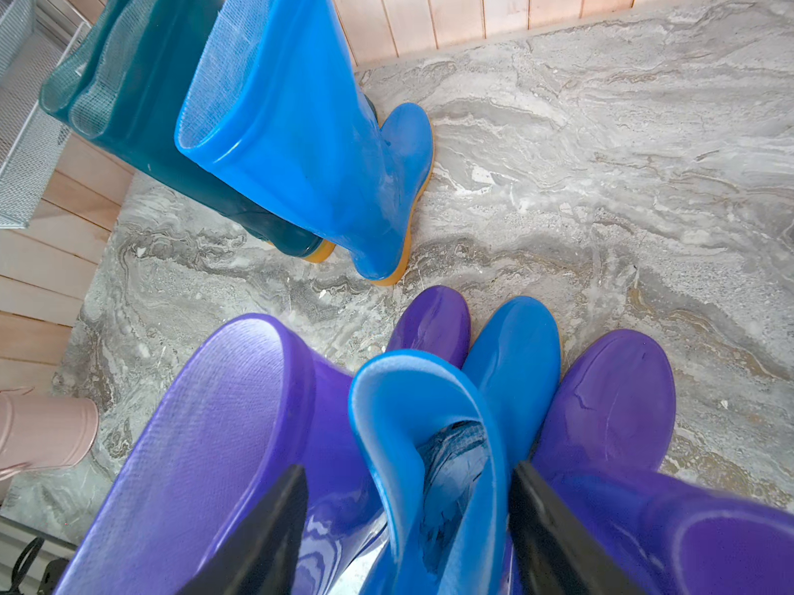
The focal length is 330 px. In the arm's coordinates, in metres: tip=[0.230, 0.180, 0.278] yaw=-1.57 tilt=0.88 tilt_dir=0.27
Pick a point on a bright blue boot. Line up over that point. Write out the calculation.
Bright blue boot: at (279, 127)
Spot straight below the gripper: (494, 449)
Offset right in the picture: about -0.090 m
Offset up in the picture: about 0.171 m
Picture right, in the arm's axes = (cos(yaw), sin(yaw)) = (cos(-1.57), sin(-1.57)) = (0.001, -1.000)
Picture up, in the arm's axes = (-sin(yaw), cos(yaw)) = (1.000, 0.001)
Move = offset right * picture right + offset up * picture up = -0.090 * (0.001, -1.000) + 0.171 * (1.000, 0.001) = (0.171, 0.090) m
New position = tip + move = (0.230, 0.180) + (0.171, 0.090) = (0.401, 0.270) m
Length of the move = sqrt(0.171^2 + 0.090^2) = 0.193 m
Already lined up (within 0.02 m)? 0.193 >= 0.02, so no
